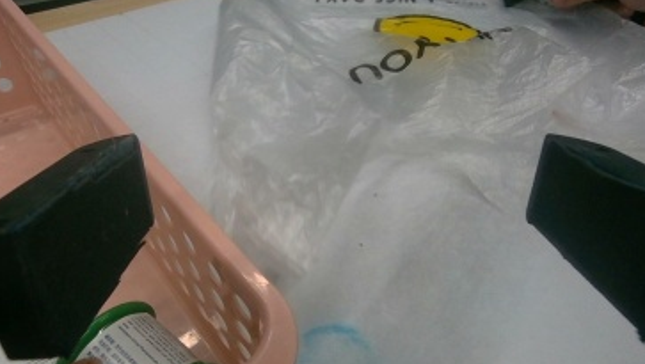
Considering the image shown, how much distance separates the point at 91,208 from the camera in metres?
0.065

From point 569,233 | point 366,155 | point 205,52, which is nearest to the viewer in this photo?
point 569,233

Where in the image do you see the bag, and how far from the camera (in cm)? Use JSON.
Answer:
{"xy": [439, 137], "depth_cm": 28.4}

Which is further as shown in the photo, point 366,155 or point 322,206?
point 366,155

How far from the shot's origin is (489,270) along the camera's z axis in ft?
0.689

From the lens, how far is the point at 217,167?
0.248 meters

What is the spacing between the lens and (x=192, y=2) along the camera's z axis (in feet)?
1.368

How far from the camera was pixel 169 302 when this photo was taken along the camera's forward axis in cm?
18.2

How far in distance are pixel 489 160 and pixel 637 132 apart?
14.4 centimetres

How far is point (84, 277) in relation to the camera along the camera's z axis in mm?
64

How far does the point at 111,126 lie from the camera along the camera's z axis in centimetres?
14.4

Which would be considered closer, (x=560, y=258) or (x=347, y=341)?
(x=347, y=341)

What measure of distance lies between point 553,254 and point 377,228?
3.97 inches

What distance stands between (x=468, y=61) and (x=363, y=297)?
0.272 meters

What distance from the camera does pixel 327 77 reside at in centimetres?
32.5

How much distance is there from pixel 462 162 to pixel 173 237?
0.201 meters

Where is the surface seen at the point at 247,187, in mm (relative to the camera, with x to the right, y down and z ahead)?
(-46, 3, 239)

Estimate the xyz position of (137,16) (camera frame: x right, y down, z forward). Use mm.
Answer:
(-189, -169, 386)
